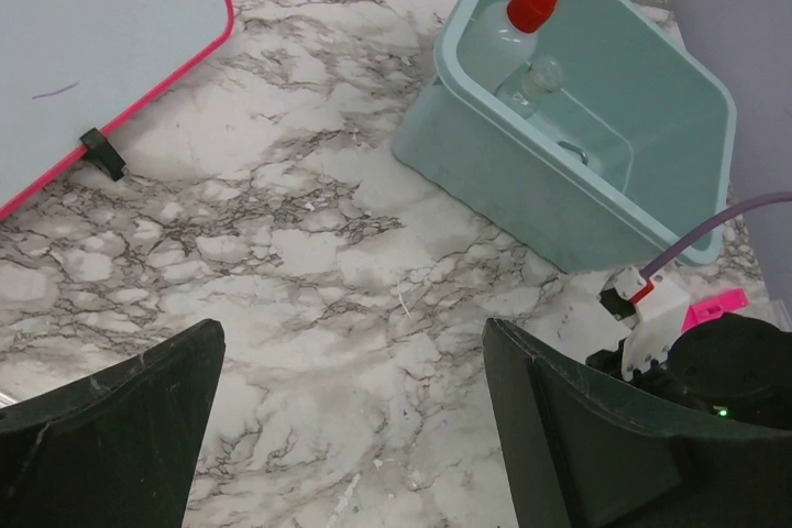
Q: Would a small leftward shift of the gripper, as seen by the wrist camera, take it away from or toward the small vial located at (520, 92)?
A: away from
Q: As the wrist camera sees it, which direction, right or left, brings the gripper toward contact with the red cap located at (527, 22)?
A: right
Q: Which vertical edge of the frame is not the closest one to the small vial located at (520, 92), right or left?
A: left
